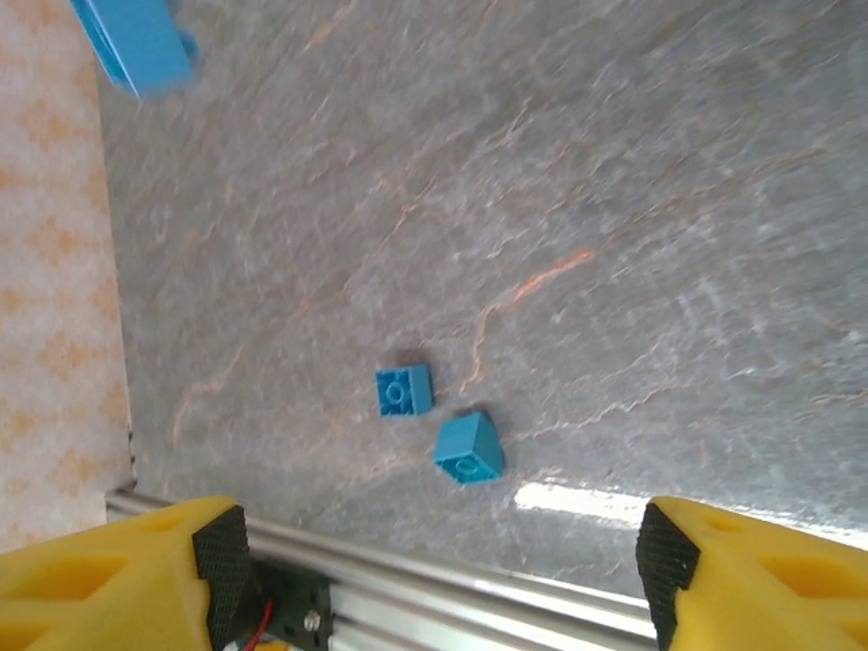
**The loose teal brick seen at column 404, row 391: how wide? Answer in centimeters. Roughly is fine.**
4

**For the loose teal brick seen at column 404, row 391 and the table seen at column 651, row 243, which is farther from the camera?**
loose teal brick

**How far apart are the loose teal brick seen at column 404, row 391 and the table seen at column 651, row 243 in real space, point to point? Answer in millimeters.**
175

